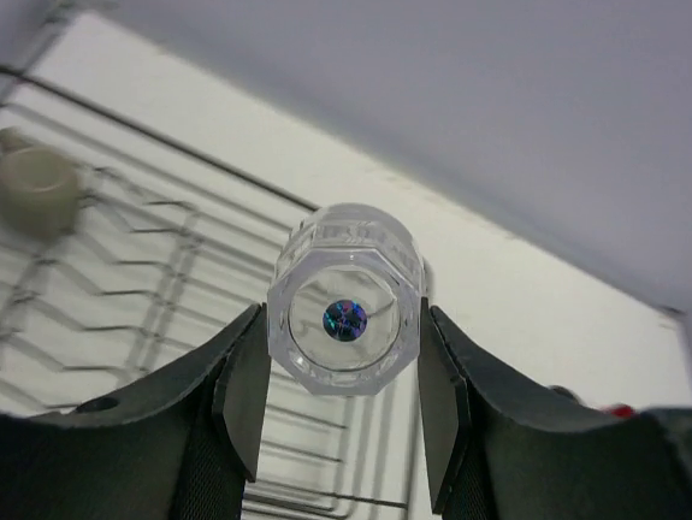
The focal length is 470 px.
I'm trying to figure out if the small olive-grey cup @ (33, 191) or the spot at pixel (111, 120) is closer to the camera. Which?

the small olive-grey cup @ (33, 191)

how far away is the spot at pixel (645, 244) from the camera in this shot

77.3 centimetres

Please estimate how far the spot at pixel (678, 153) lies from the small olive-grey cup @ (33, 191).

72.4 centimetres

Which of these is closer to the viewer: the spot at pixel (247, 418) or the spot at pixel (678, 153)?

the spot at pixel (247, 418)

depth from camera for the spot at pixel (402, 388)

52.6 centimetres

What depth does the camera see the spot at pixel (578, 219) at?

74.7 centimetres

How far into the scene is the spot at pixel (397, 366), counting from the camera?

13.7 centimetres

